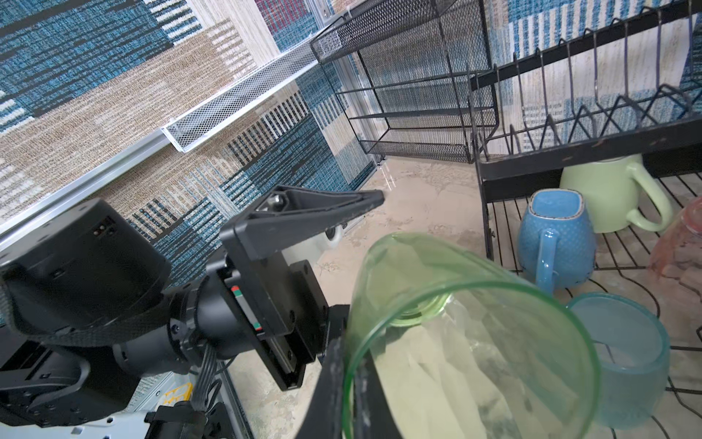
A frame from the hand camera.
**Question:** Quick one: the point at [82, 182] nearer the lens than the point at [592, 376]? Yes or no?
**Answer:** No.

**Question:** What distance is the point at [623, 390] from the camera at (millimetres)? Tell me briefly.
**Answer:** About 189 mm.

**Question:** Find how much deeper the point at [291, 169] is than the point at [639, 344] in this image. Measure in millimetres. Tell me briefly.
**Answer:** It's 530 mm farther away.

